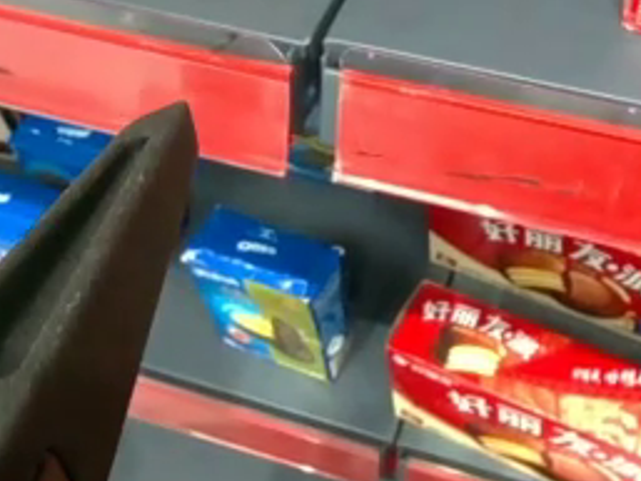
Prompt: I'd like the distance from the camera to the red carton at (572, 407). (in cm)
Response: Approximately 50.6 cm.

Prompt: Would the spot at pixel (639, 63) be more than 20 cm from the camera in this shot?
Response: Yes.

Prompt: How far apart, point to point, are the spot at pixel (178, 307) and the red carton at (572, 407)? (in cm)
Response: Approximately 34.4 cm.

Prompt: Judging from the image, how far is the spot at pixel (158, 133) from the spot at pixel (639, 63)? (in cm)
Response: Approximately 19.8 cm.

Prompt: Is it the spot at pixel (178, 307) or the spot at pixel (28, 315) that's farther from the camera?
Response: The spot at pixel (178, 307).

